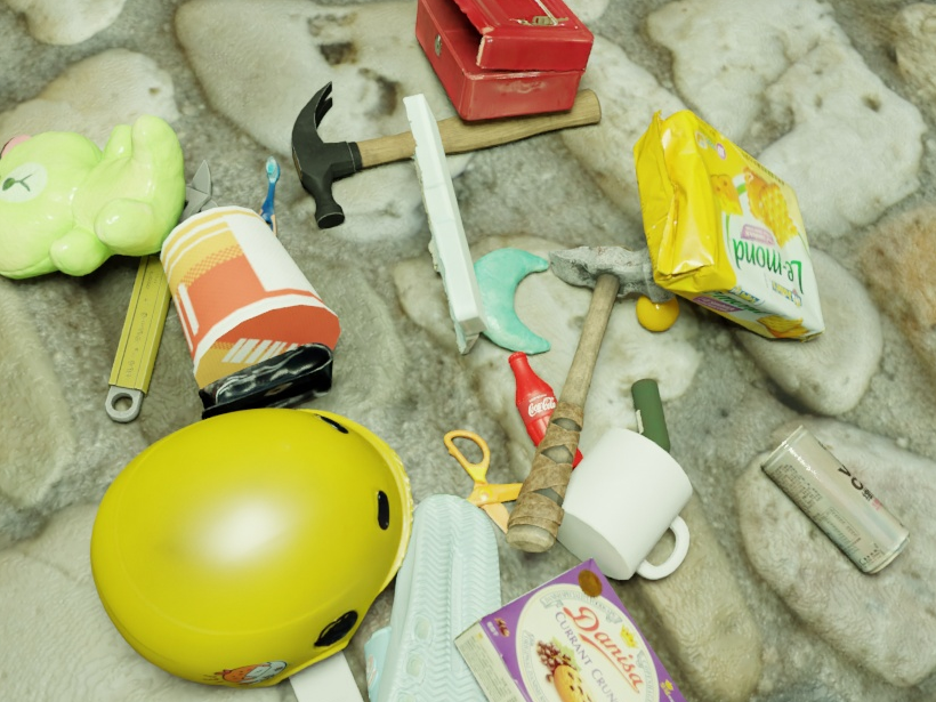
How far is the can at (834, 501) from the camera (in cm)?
92.4
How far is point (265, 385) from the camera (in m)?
0.856
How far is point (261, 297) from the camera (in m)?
0.822
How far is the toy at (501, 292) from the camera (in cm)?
96.5
